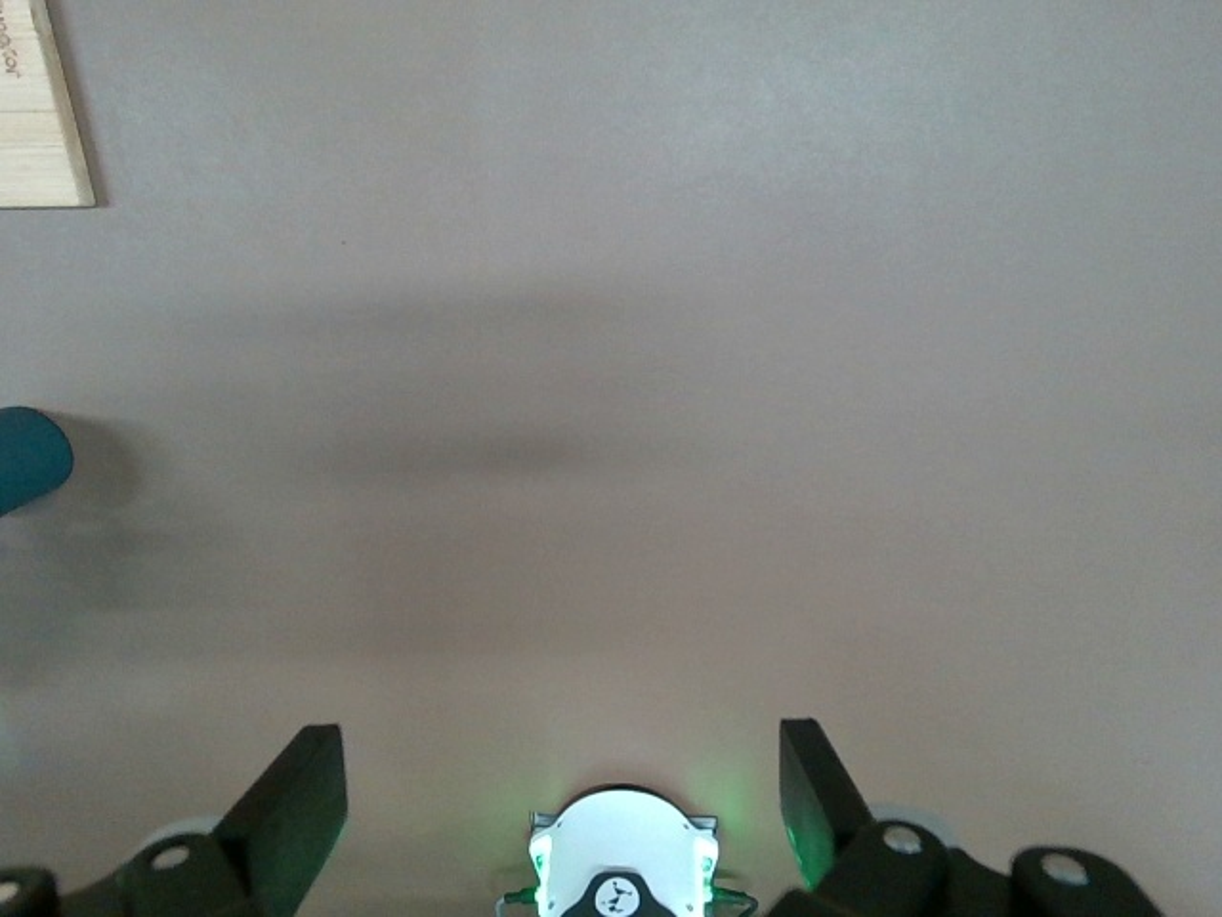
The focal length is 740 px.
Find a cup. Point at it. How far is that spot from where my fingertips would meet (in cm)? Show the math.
Where the fingertips would meet: at (566, 730), depth ≈ 16.4 cm
Cup: at (31, 459), depth ≈ 57.5 cm
Ahead = object depth - fingertip depth = 57.5 - 16.4 = 41.1 cm
Right of the fingertips ≈ -44.9 cm
Down from the fingertips ≈ -6.1 cm
Straight-line distance = √(ahead² + right² + down²) = √(41.1² + (-44.9)² + (-6.1)²) = 61.2 cm
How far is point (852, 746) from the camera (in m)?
0.691
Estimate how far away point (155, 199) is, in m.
0.546
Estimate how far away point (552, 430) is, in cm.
59.7
